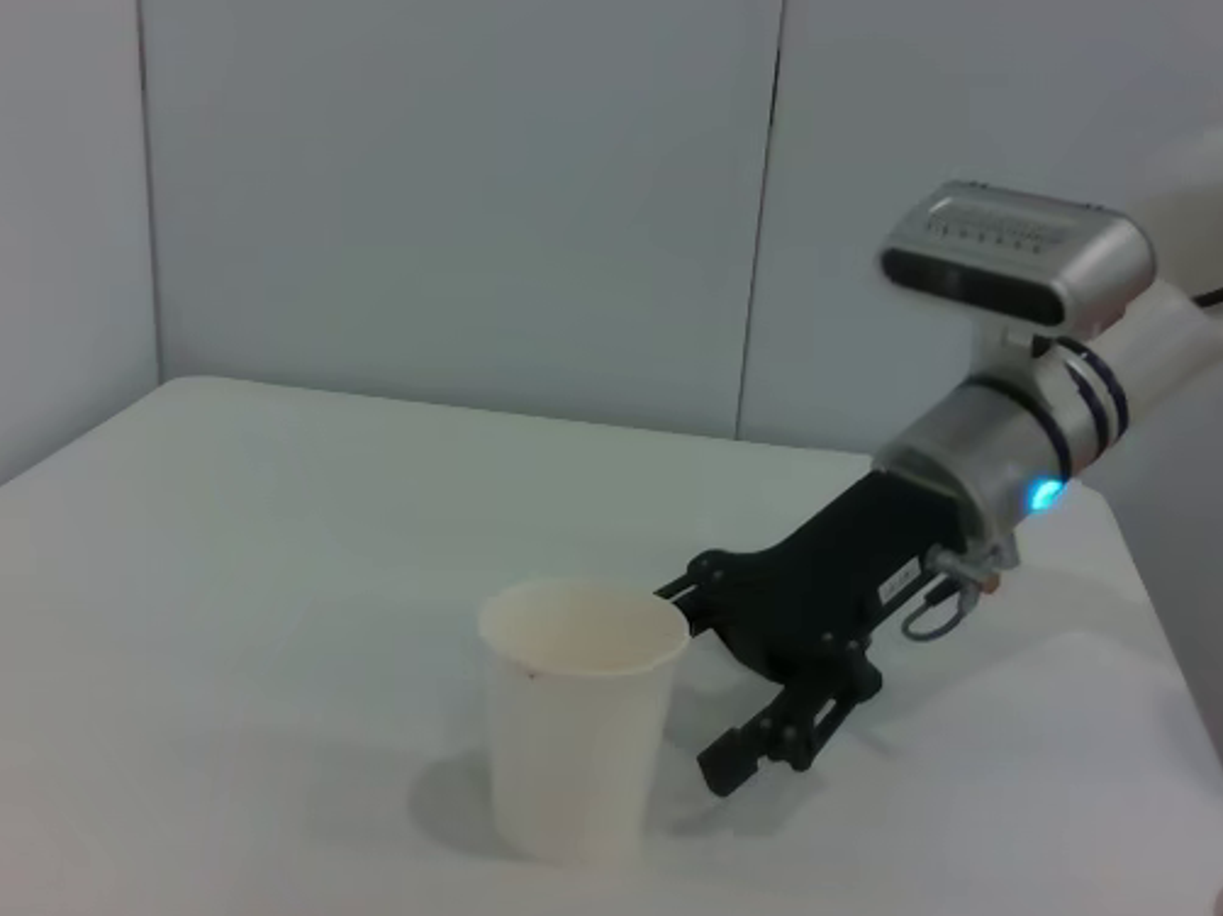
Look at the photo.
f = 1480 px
[request] how wide the white paper cup is in inches? Answer in JSON.
[reply] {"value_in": 2.3}
[request] How long is the white paper cup please in inches? Answer in JSON.
[reply] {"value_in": 3.8}
[request] At what distance from the camera does the white paper cup appear in inches? Answer in JSON.
[reply] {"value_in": 18.9}
